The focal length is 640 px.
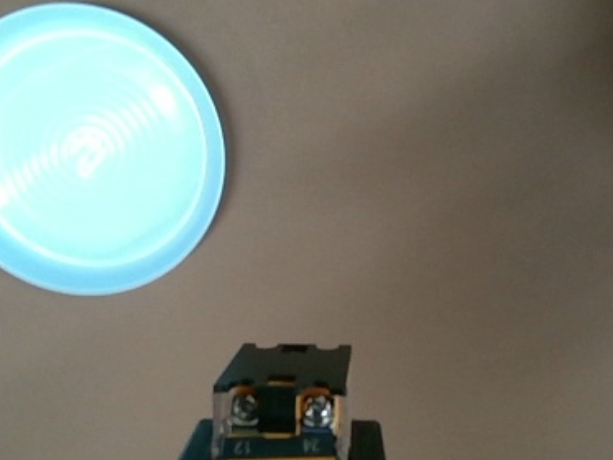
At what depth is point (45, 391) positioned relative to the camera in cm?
46.8

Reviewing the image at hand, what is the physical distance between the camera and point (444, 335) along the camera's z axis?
0.469 m

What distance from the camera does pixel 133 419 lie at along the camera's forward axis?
476mm

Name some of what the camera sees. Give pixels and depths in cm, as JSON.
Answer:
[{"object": "switch", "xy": [281, 413], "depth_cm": 13.2}]

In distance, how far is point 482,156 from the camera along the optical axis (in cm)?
43.9

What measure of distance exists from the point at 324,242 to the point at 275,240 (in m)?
0.035

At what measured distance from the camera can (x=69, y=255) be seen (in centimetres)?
43.8

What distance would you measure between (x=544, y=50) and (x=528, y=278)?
0.528ft

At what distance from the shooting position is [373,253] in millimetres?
452

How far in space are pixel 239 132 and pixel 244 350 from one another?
29.1 centimetres

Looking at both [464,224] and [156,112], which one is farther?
[464,224]

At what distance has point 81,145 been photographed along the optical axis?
1.385 feet

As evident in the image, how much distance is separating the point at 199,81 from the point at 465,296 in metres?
0.240

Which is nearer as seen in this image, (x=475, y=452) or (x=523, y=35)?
(x=523, y=35)

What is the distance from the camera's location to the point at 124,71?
411mm

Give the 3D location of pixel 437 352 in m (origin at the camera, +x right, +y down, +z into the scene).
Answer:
(0.098, 0.092, 0.472)

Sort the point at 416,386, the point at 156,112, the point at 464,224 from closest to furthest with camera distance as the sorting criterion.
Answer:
1. the point at 156,112
2. the point at 464,224
3. the point at 416,386

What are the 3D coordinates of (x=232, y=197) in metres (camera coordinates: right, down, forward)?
(-0.050, -0.022, 0.439)
